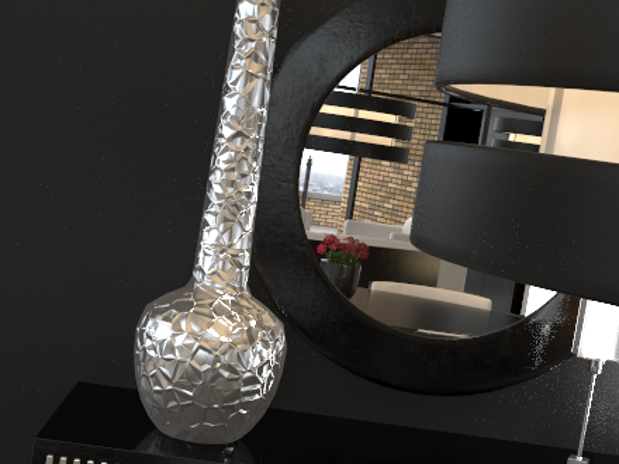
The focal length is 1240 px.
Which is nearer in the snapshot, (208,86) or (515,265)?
(515,265)

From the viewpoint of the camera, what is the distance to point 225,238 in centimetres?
274

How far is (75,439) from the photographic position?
262 centimetres

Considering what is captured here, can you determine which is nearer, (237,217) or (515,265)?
(515,265)

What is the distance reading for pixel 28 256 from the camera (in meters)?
3.15

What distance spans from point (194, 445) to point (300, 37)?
1051 millimetres

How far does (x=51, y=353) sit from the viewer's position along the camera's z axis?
3.17 m

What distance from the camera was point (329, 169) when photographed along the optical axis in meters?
3.14

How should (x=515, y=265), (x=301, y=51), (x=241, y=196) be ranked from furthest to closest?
(x=301, y=51) > (x=241, y=196) > (x=515, y=265)

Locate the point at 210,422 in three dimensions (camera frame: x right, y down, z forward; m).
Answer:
(-0.22, 0.42, 2.69)

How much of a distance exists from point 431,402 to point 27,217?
1140mm

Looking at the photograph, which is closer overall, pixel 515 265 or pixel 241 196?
pixel 515 265

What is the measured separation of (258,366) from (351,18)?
94 centimetres

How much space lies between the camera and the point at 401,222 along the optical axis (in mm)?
3159

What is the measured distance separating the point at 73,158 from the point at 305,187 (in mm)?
589

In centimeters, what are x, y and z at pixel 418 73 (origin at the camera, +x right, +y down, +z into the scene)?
(27, -39, 313)

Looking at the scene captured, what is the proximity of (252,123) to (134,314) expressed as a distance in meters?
0.71

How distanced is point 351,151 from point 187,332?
74 cm

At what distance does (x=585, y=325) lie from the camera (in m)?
2.86

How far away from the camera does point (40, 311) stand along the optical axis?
3164 millimetres

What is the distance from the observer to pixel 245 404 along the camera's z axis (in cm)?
270

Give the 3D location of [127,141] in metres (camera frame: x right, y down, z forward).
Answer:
(-0.46, -0.23, 3.14)

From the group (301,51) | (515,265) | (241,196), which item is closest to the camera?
(515,265)
